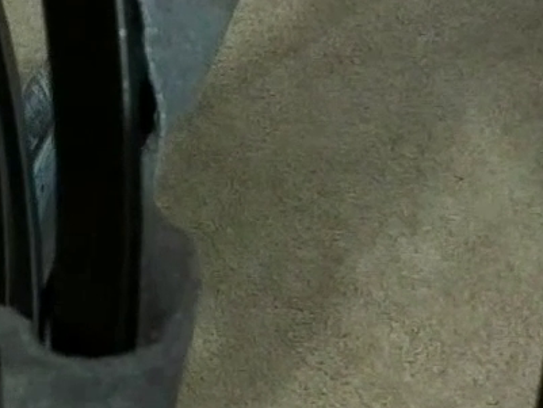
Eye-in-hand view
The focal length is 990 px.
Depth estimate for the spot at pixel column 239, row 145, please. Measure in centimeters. About 108.8 cm from the camera.
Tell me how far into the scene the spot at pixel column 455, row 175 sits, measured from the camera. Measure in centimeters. It's 114.5 cm away.
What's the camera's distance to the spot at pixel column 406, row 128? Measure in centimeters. Maybe 112.1 cm.
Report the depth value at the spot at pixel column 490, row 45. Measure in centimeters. About 111.8 cm from the camera.
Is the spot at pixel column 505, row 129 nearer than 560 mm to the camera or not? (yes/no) No.
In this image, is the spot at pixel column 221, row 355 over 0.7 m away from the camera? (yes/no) Yes.
